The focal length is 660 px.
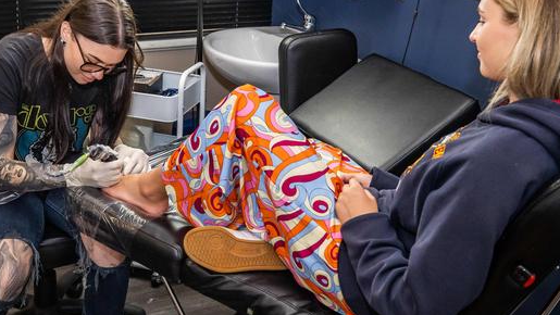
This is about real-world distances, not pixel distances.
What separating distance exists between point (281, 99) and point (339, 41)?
31 cm

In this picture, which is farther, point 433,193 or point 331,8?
point 331,8

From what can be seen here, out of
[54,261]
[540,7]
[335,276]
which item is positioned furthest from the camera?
[54,261]

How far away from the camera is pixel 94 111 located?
1840 mm

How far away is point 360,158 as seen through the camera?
1837mm

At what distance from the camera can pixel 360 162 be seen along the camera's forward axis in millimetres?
1824

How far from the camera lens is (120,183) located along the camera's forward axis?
5.29 ft

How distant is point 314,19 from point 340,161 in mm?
1197

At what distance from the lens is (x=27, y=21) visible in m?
2.45

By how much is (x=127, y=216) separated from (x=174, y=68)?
1429 mm

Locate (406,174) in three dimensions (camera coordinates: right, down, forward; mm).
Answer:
(256, 34, 1346)

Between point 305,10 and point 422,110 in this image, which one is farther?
point 305,10

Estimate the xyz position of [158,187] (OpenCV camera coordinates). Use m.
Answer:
(-0.28, 0.07, 1.55)

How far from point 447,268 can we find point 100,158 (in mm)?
929

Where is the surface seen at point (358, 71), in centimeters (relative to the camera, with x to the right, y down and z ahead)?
(26, -28, 215)

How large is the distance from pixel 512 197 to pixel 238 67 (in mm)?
1407

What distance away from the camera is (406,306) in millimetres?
1123

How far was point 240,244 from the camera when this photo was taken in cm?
137

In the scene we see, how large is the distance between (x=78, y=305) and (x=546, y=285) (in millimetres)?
1402

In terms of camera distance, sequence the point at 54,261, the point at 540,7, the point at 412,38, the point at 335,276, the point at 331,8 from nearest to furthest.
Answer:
the point at 540,7 < the point at 335,276 < the point at 54,261 < the point at 412,38 < the point at 331,8

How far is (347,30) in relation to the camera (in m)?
2.33

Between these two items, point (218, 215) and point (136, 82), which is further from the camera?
point (136, 82)

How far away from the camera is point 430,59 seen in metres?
2.15
